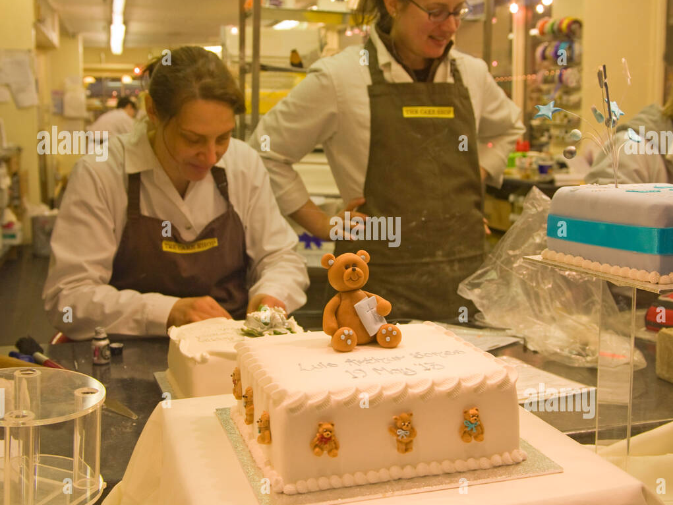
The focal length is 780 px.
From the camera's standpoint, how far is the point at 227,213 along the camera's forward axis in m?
2.05

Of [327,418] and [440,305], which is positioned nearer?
[327,418]

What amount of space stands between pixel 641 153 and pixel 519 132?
1.74 feet

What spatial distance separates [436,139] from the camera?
232 centimetres

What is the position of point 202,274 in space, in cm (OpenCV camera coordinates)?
(-34, 6, 199)

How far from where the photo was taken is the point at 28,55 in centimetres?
794

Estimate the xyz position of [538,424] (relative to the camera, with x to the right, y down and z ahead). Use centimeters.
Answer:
(28, 24, 106)

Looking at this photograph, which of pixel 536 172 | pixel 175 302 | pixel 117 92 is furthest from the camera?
pixel 117 92

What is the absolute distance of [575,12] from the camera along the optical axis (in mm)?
5114

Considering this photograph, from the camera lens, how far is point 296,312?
2021 mm

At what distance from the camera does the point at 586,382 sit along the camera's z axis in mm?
1470

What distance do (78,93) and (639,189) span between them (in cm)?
1165

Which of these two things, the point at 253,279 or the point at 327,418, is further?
the point at 253,279

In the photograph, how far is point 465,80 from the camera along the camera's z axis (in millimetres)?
2410

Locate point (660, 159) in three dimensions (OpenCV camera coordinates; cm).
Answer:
(93, -27, 219)

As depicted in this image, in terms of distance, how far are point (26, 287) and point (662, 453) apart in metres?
5.44

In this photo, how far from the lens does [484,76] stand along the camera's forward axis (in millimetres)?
2478

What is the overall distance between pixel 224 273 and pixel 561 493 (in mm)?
1340

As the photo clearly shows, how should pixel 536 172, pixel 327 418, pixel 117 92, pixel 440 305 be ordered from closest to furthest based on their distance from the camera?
1. pixel 327 418
2. pixel 440 305
3. pixel 536 172
4. pixel 117 92

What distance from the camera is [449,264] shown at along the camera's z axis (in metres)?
2.34

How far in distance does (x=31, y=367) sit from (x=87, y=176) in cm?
99

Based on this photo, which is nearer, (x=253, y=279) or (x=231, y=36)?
(x=253, y=279)

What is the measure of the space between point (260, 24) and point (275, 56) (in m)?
0.34
